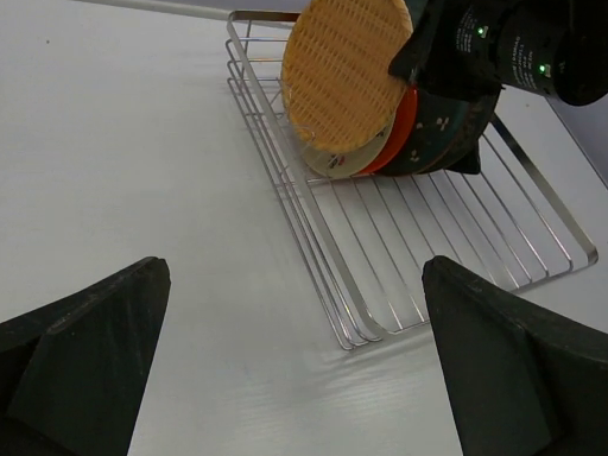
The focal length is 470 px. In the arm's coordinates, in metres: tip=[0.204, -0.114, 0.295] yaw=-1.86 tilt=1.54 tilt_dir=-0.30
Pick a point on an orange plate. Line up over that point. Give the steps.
Orange plate: pixel (410, 115)
Where the gripper would land: (193, 442)
Error right in the image ~ 0.169 m
Error up in the image ~ 0.307 m
Image right, in the arm's axes = (cos(yaw), sin(yaw)) = (cos(-1.86), sin(-1.86)) = (-0.285, -0.958)
Image up, in the arm's axes = (-sin(yaw), cos(yaw)) = (0.958, -0.285)
Move = error right * image right + error up * image up = 0.169 * (-0.285, -0.958) + 0.307 * (0.958, -0.285) = (0.246, -0.249) m
New position = tip + move = (0.204, -0.114) + (0.246, -0.249) = (0.450, -0.363) m
Distance to move = sqrt(0.246**2 + (-0.249)**2) = 0.350 m
Lined up before the move (within 0.02 m)? 0.350 >= 0.02, so no
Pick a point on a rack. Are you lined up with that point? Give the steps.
Rack: pixel (367, 232)
Where the gripper would land: (193, 442)
Error right in the image ~ 0.167 m
Error up in the image ~ 0.235 m
Image right, in the arm's axes = (cos(yaw), sin(yaw)) = (cos(-1.86), sin(-1.86)) = (-0.285, -0.958)
Image up, in the arm's axes = (-sin(yaw), cos(yaw)) = (0.958, -0.285)
Move = error right * image right + error up * image up = 0.167 * (-0.285, -0.958) + 0.235 * (0.958, -0.285) = (0.178, -0.227) m
New position = tip + move = (0.204, -0.114) + (0.178, -0.227) = (0.382, -0.341) m
Distance to move = sqrt(0.178**2 + (-0.227)**2) = 0.288 m
Lined up (within 0.02 m)? 0.288 >= 0.02, so no
